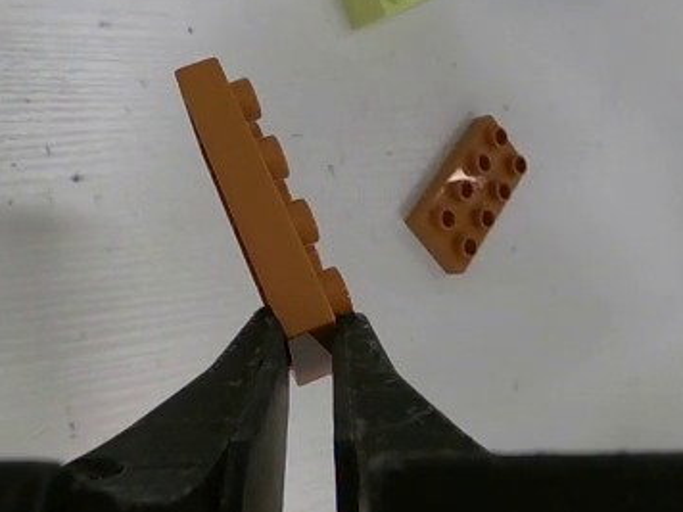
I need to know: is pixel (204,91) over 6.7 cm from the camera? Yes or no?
yes

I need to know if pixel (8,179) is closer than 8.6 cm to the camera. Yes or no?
no

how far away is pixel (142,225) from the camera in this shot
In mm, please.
232 mm

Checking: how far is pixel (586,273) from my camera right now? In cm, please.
36.6 cm

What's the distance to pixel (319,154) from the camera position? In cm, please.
27.4 cm

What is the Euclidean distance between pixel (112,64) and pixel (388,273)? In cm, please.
12.6 cm

